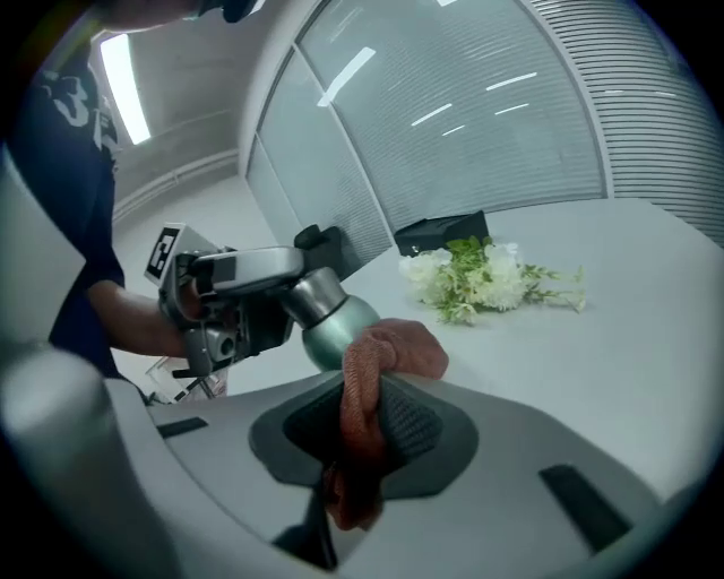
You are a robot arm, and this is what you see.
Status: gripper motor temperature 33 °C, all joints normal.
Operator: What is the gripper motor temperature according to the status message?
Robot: 33 °C
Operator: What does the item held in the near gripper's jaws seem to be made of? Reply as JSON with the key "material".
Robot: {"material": "fabric"}
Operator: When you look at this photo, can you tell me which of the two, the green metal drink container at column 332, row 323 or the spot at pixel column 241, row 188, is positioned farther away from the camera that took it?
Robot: The spot at pixel column 241, row 188.
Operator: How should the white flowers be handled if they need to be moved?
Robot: Gently, by the stems
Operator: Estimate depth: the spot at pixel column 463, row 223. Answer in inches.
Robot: Roughly 12.9 inches.
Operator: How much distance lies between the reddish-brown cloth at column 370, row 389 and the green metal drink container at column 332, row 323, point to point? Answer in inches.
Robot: Roughly 2.1 inches.
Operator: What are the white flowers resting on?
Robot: The white flowers are lying on the white table.
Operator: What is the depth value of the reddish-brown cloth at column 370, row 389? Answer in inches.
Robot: Roughly 3.6 inches.
